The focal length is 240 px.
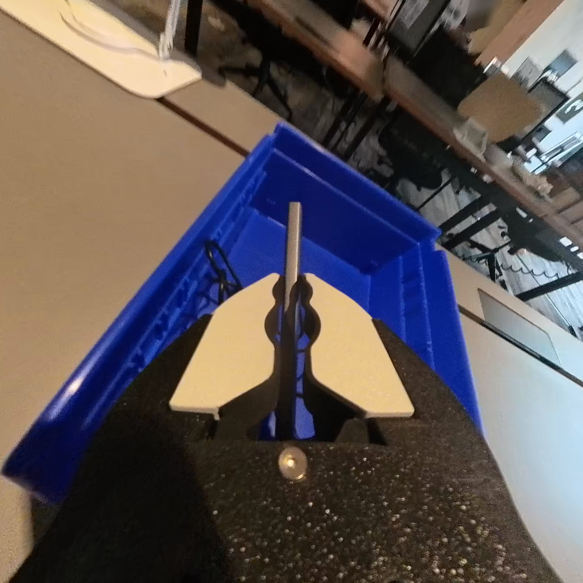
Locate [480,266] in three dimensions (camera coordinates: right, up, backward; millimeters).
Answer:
(1918, 255, -2485)

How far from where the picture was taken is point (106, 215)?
8.68 inches

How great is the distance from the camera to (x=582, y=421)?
1.579ft

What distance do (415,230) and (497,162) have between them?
5.877 feet

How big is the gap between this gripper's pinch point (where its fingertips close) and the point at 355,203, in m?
0.17

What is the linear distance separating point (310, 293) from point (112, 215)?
219 millimetres

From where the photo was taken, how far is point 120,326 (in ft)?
0.32

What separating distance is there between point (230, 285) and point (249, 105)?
38.1cm

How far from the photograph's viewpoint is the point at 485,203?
5.927 feet

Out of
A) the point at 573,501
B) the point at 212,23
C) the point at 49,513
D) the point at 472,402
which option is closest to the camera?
the point at 49,513

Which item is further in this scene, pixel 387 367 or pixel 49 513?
pixel 49 513

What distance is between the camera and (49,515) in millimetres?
130

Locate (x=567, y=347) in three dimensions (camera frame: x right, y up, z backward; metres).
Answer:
(0.707, -0.144, -0.627)

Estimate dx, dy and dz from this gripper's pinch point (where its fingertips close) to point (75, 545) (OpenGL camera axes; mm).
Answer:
(-34, -51, 104)

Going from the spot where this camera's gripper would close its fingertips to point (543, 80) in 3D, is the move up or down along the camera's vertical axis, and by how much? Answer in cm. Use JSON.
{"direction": "up", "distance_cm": 133.8}

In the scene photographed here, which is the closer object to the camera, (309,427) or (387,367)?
(387,367)

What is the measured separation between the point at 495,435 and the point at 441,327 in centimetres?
26.5

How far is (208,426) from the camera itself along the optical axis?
6.0 centimetres

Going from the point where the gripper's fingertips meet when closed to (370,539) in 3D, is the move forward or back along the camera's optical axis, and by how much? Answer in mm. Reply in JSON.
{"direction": "back", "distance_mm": 103}

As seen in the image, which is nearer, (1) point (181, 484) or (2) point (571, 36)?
(1) point (181, 484)

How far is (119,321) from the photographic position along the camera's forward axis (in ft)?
0.32

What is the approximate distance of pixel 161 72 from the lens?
0.35 meters

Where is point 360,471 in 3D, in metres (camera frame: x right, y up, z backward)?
(0.013, -0.035, -0.047)

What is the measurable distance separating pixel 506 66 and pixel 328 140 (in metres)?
5.98

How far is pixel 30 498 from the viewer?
0.13 m

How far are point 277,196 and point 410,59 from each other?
2.14m

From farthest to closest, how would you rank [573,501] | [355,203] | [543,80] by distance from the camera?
[543,80] → [573,501] → [355,203]
